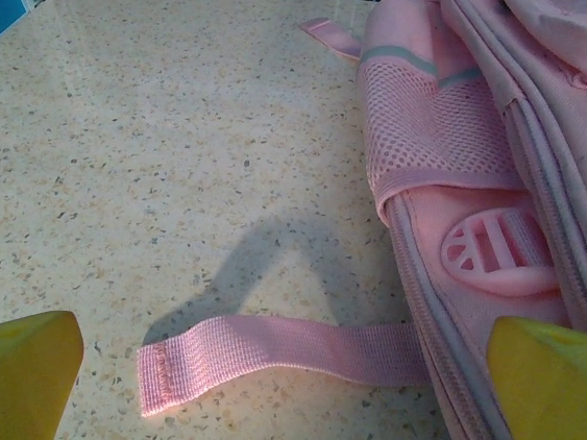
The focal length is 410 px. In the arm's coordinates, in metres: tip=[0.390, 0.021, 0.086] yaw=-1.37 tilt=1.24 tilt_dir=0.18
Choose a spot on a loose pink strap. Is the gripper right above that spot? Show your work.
Loose pink strap: pixel (277, 351)
Spot straight below the gripper: (269, 424)
Error right in the image ≈ 0.002 m
Error up in the image ≈ 0.025 m
Image right, in the arm's axes = (cos(yaw), sin(yaw)) = (cos(-1.37), sin(-1.37)) = (0.199, -0.980)
Image up, in the arm's axes = (-sin(yaw), cos(yaw)) = (0.980, 0.199)
Move = error right × image right + error up × image up = 0.002 × (0.199, -0.980) + 0.025 × (0.980, 0.199) = (0.025, 0.003) m
Goal = tip + move = (0.390, 0.021) + (0.025, 0.003) = (0.415, 0.024) m
Length of the move = √(0.025² + 0.003²) = 0.025 m
Lined up (within 0.02 m)? 0.025 ≥ 0.02, so no
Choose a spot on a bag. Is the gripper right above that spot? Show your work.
Bag: pixel (486, 148)
Spot straight below the gripper: (269, 424)
Error right in the image ≈ 0.087 m
Error up in the image ≈ 0.093 m
Image right, in the arm's axes = (cos(yaw), sin(yaw)) = (cos(-1.37), sin(-1.37)) = (0.199, -0.980)
Image up, in the arm's axes = (-sin(yaw), cos(yaw)) = (0.980, 0.199)
Move = error right × image right + error up × image up = 0.087 × (0.199, -0.980) + 0.093 × (0.980, 0.199) = (0.108, -0.067) m
Goal = tip + move = (0.390, 0.021) + (0.108, -0.067) = (0.498, -0.046) m
Length of the move = √(0.108² + (-0.067)²) = 0.127 m
Lined up (within 0.02 m)? 0.127 ≥ 0.02, so no
